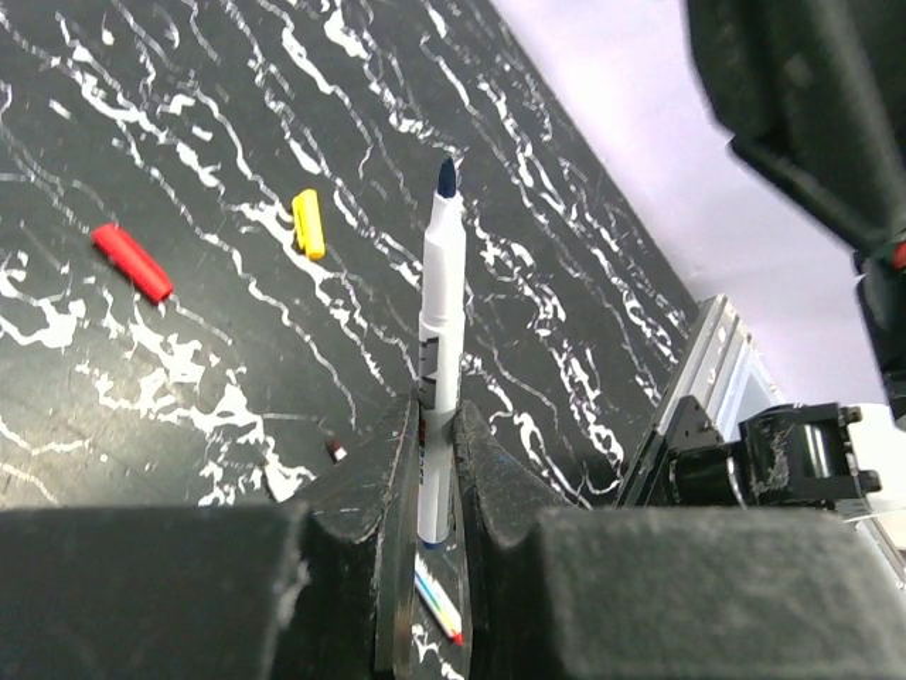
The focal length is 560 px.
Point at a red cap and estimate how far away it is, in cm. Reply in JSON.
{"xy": [108, 237], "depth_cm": 26.0}
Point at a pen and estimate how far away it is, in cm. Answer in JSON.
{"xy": [442, 319], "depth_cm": 12.1}
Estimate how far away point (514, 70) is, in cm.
55.8
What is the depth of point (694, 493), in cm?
45.7
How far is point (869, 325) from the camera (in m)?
0.229
